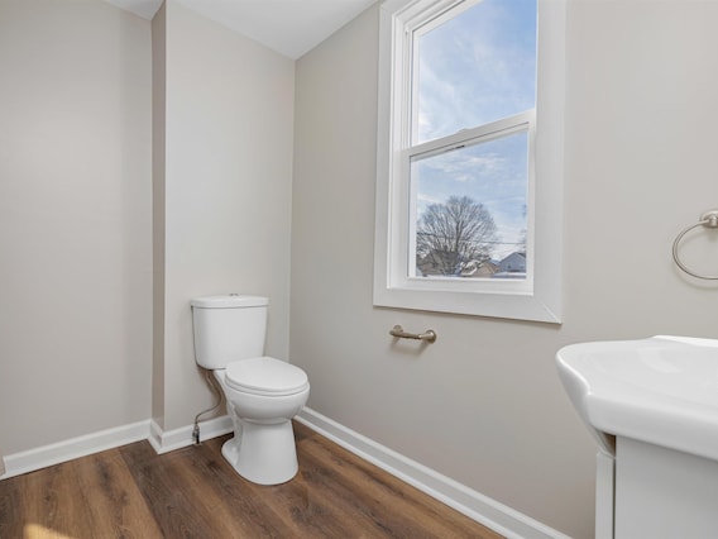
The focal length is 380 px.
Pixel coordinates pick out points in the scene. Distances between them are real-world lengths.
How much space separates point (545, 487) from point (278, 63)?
2.58 m

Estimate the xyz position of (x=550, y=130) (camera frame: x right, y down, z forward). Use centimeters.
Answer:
(65, -47, 127)

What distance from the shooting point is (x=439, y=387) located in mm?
1603

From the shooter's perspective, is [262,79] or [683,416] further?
[262,79]

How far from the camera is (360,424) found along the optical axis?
1.98m

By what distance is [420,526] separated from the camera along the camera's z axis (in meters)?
1.41

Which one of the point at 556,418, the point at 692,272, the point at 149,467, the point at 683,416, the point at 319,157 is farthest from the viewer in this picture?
the point at 319,157

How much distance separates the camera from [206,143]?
2.13 metres

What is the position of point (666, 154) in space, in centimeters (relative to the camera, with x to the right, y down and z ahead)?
(85, -32, 103)

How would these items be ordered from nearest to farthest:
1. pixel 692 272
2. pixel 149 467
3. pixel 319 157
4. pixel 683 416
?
pixel 683 416 < pixel 692 272 < pixel 149 467 < pixel 319 157

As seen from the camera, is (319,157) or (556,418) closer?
(556,418)

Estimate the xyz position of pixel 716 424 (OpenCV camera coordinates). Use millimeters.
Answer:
(322, 139, 333)

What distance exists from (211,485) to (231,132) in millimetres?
1805

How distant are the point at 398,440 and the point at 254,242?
4.52 feet

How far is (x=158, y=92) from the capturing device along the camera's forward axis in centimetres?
205

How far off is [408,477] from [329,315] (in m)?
0.91

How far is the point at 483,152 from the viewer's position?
1.57 m

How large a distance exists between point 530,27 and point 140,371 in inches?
97.0

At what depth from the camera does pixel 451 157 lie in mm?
1694

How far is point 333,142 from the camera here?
2.17 metres

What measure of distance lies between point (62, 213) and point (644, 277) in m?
2.41

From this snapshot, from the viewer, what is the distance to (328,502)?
1564 mm

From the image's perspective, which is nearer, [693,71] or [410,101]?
[693,71]
